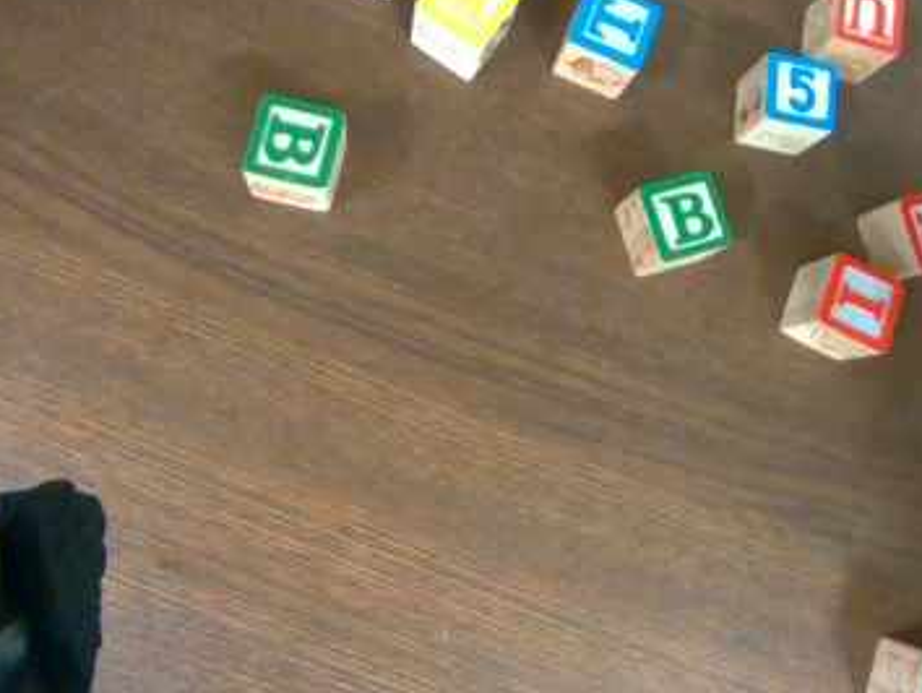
1. Estimate depth: the wooden block at [295, 149]. Report lengths in centimeters. Round it.
30 cm.
2. Looking at the image, how far left or right of the fingertips is the wooden block at [295, 149]? Report lengths in centimeters. Round it.
8 cm to the left.
